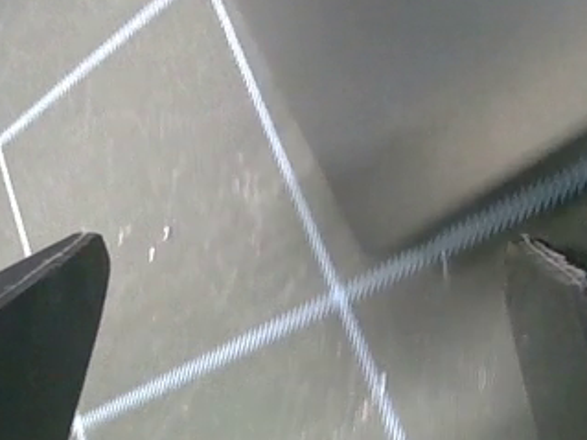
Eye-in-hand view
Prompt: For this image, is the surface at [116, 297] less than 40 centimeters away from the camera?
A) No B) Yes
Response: B) Yes

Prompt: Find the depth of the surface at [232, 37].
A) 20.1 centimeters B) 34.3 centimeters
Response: A) 20.1 centimeters

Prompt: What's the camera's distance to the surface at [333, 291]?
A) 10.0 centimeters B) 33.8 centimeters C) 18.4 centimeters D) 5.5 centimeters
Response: C) 18.4 centimeters

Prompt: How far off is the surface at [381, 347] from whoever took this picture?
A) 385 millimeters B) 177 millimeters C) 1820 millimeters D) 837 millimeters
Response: B) 177 millimeters

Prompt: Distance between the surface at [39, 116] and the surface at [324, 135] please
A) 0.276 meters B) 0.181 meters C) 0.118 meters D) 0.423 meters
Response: C) 0.118 meters

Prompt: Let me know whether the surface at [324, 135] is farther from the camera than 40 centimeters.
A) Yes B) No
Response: B) No

